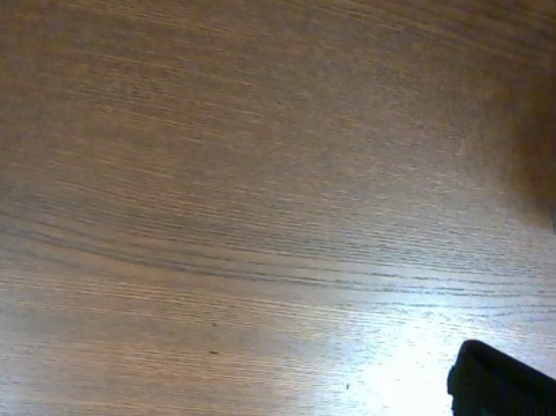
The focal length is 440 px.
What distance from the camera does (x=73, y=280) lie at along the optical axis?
0.833 ft

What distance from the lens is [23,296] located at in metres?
0.25

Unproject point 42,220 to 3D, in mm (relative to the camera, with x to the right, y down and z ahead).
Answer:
(-135, 7, 239)

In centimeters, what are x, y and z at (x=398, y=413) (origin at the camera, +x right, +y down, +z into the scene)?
(9.1, 15.8, 34.4)

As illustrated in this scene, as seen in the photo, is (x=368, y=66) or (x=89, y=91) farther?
(x=368, y=66)

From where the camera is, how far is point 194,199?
0.26 m

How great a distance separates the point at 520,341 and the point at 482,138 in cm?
16.5

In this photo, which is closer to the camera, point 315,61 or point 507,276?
point 315,61

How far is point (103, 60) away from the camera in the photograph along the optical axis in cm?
22.3

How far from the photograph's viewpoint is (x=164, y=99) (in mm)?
236

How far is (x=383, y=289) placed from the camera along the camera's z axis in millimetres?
305

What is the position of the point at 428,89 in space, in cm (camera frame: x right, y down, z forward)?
(8.7, -6.9, 26.8)

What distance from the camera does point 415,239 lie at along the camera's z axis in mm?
299

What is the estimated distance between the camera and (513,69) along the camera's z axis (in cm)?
27.7

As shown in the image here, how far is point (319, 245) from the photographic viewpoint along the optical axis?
0.932 ft

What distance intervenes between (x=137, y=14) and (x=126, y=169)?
82mm

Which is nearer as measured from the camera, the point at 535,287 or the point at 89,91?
the point at 89,91

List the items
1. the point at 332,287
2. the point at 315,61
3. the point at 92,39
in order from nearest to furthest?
the point at 92,39 → the point at 315,61 → the point at 332,287

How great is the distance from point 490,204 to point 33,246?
11.37 inches

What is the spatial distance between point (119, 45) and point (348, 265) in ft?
0.63

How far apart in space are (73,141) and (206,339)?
151 millimetres

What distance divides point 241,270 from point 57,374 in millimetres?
139

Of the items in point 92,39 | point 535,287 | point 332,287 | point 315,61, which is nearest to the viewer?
point 92,39
